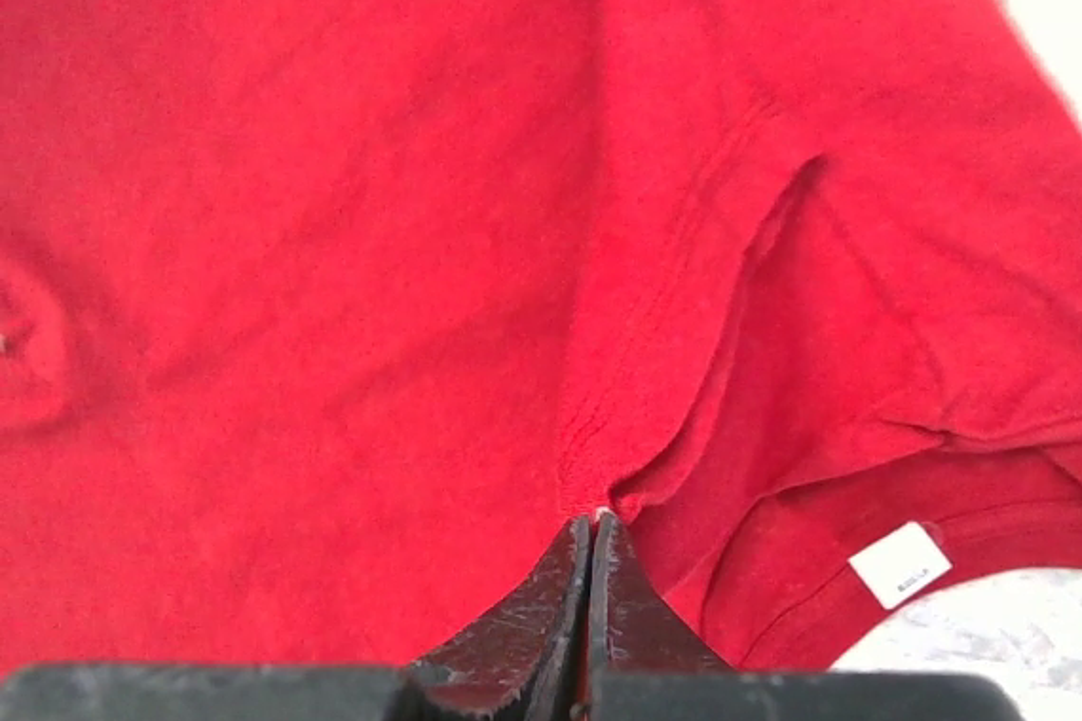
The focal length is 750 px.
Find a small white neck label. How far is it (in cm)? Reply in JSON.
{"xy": [896, 566], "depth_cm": 25.5}
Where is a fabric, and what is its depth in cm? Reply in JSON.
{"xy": [386, 281], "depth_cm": 27.0}
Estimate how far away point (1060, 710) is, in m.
0.265
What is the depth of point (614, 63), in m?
0.240
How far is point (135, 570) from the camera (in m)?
0.292
